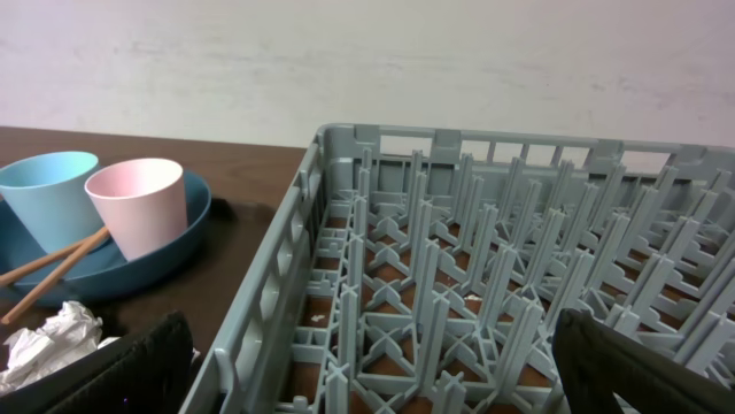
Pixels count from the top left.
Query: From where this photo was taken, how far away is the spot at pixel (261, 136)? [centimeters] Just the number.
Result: 62.6
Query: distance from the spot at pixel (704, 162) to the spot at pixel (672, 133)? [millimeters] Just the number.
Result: 165
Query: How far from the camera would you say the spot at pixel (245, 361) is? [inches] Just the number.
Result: 7.5
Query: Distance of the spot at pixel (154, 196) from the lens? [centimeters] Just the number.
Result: 30.7
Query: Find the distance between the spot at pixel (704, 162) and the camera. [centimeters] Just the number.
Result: 42.0
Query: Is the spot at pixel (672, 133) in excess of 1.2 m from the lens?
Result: No
